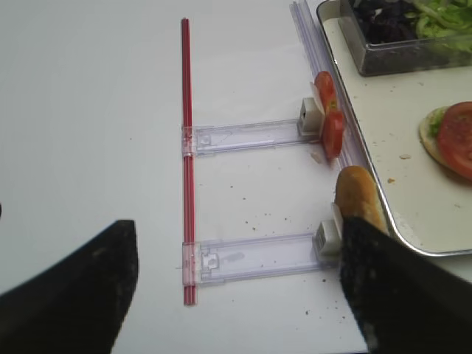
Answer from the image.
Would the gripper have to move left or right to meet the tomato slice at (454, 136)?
That's right.
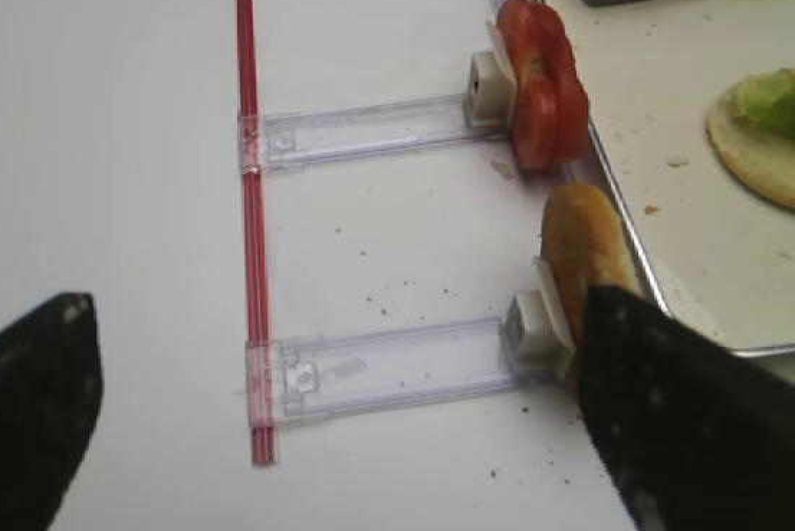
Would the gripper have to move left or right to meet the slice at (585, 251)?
That's right.
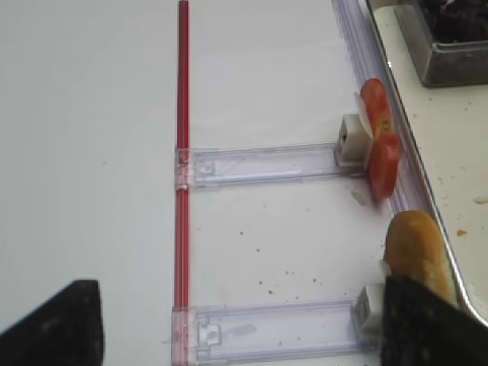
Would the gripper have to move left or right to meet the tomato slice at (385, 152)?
That's right.
